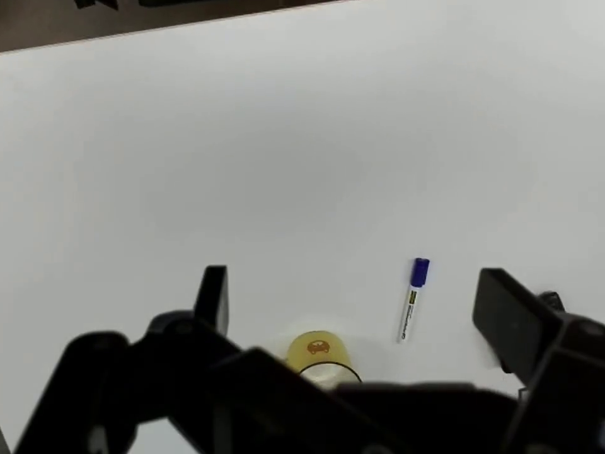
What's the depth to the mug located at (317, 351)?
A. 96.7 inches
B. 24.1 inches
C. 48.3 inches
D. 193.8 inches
B. 24.1 inches
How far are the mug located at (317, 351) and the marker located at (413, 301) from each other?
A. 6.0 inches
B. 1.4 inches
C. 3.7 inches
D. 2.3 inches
A. 6.0 inches
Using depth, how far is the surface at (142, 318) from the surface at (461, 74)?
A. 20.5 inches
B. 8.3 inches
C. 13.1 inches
A. 20.5 inches
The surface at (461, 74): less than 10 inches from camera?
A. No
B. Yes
A. No
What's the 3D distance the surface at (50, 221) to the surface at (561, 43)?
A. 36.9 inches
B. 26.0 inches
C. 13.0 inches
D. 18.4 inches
B. 26.0 inches
